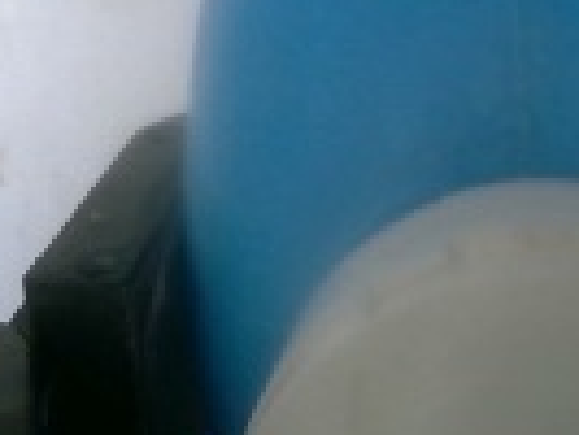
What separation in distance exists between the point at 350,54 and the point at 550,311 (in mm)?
29

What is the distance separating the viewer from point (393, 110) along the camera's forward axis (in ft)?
0.23

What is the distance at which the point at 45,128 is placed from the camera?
0.35m

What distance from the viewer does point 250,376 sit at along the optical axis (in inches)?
3.04

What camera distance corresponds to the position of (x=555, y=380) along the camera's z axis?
5.3cm

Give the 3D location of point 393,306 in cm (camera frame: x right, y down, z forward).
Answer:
(0.6, 0.5, 5.6)

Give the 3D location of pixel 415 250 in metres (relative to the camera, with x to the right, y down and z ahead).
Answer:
(0.008, 0.002, 0.059)

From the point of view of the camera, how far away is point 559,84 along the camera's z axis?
0.07 metres

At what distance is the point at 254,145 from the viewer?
7.7 centimetres

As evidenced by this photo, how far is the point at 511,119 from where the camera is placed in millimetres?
69

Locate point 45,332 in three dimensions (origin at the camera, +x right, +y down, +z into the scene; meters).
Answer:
(-0.018, 0.009, 0.076)

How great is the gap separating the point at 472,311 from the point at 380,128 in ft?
0.07

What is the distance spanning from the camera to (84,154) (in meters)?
0.35

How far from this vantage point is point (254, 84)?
0.08 meters
